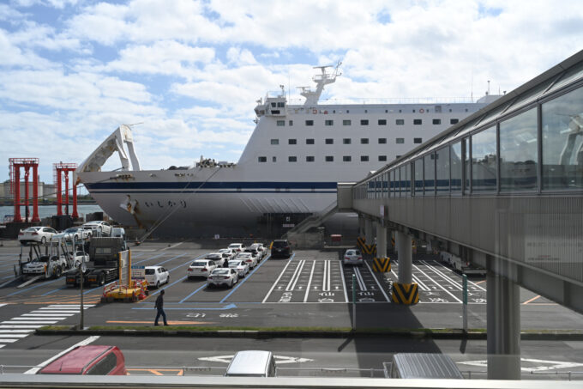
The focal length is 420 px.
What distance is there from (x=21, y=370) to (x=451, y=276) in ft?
68.1

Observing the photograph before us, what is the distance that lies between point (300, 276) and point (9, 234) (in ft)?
133

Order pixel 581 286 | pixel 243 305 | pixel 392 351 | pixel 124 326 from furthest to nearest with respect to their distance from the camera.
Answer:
pixel 243 305
pixel 124 326
pixel 392 351
pixel 581 286

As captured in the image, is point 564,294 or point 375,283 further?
point 375,283

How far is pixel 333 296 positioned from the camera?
1848 centimetres

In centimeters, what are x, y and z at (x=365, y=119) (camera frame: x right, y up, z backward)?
(761, 766, -4278)

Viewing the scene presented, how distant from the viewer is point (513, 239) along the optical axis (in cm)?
568

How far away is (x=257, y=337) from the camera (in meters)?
12.8

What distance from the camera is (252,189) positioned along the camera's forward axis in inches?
1624

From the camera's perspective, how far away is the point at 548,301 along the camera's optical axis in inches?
669

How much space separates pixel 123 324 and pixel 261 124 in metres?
31.3

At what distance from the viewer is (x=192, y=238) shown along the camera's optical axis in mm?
44938

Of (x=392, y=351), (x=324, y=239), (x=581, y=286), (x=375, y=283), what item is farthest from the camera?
(x=324, y=239)

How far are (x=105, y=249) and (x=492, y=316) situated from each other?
69.2 ft

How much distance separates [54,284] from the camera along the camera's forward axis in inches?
861

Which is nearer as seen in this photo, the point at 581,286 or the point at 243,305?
the point at 581,286

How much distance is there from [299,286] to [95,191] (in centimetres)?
3056

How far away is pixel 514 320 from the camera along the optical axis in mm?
7703

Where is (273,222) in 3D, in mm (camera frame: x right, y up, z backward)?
(-1761, -2835, -41750)

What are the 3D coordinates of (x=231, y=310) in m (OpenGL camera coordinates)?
(-2.31, -4.49, -16.16)

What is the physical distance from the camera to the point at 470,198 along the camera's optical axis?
7.25m

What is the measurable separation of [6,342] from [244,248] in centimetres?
2109

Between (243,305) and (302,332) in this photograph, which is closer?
(302,332)
